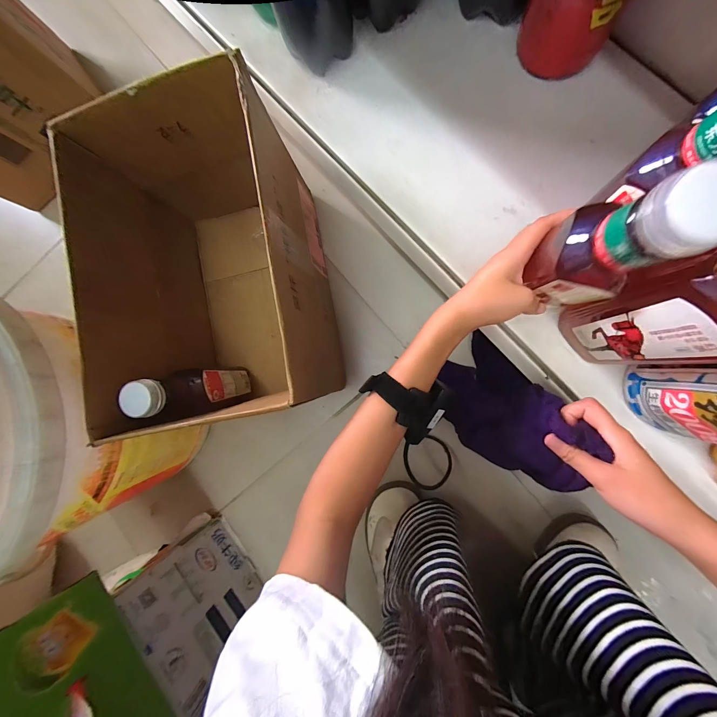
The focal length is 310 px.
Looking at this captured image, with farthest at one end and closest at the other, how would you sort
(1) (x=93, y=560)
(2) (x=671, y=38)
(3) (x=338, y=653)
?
(1) (x=93, y=560) > (2) (x=671, y=38) > (3) (x=338, y=653)

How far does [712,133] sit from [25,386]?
0.517 m

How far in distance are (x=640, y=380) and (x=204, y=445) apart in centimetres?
61.1

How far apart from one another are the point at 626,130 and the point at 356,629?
0.503 metres

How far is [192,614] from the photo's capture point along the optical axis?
391 mm

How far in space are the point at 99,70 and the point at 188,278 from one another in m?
0.493

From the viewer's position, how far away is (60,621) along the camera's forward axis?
29.0 centimetres

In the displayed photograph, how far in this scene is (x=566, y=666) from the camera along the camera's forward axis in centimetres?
27.6

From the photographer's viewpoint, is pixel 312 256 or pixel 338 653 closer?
pixel 338 653

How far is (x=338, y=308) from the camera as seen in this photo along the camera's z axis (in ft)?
1.671

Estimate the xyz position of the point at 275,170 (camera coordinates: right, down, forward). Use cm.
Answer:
(-9.3, -21.0, 34.3)

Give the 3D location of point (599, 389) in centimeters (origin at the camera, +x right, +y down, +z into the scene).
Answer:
(26.2, 3.4, 33.4)

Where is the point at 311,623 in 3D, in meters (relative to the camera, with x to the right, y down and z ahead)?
(-0.024, 0.137, 0.158)

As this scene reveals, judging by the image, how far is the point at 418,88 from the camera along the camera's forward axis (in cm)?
37.6

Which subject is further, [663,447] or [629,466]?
[663,447]

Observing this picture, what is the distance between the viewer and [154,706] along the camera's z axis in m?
0.313

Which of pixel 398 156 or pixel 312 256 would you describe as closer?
pixel 398 156

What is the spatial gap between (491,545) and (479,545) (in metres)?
0.016

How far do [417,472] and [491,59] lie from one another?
547 mm

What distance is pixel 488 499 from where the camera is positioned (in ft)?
1.516

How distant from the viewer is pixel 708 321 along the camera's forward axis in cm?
18.2

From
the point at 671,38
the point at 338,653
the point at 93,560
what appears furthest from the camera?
the point at 93,560

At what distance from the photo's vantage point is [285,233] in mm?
339
